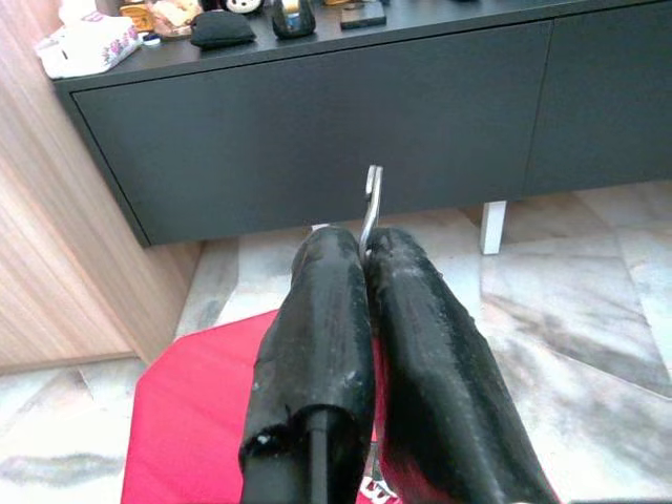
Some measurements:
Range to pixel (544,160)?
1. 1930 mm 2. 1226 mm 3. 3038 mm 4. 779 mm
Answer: 4. 779 mm
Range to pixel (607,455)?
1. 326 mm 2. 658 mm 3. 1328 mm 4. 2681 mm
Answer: 2. 658 mm
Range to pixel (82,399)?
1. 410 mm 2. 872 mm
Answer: 2. 872 mm
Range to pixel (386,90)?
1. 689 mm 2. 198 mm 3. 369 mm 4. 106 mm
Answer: 1. 689 mm
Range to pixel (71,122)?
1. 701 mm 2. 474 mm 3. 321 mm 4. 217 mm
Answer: 1. 701 mm
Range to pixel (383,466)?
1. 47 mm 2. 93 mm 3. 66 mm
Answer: 3. 66 mm
